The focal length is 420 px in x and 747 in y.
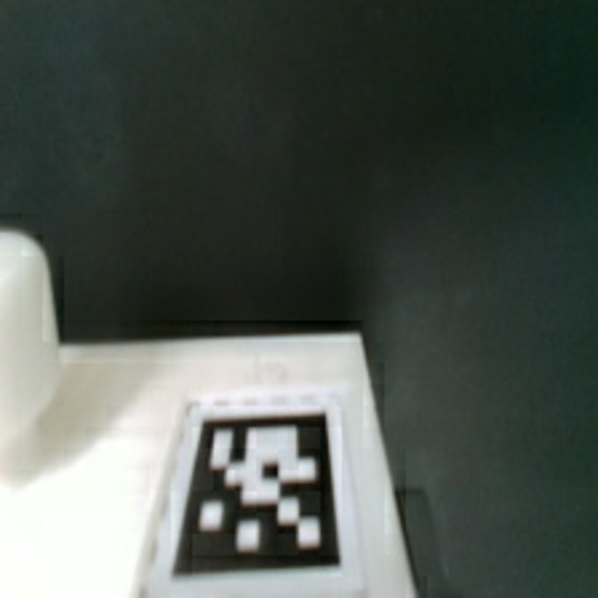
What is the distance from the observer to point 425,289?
0.10 m

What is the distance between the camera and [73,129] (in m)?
0.08

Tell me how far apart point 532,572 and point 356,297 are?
0.07 meters

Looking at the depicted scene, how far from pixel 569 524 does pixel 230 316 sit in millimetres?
97

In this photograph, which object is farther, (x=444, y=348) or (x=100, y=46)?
(x=444, y=348)

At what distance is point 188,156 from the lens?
0.09m

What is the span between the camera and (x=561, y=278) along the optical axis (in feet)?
0.33

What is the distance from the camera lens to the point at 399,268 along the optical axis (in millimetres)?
96

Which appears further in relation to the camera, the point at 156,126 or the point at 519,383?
the point at 519,383

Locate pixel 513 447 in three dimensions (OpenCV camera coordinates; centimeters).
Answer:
(5.4, 2.2, 10.9)

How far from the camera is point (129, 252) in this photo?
8.9 cm

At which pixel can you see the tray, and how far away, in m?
(161, 388), 0.085 m

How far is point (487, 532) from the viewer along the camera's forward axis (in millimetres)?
113

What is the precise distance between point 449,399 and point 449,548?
0.084ft

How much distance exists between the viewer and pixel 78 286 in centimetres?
9.0

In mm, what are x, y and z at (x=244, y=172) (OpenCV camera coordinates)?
(-12, -14, 88)

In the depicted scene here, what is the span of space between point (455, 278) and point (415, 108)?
0.03 meters
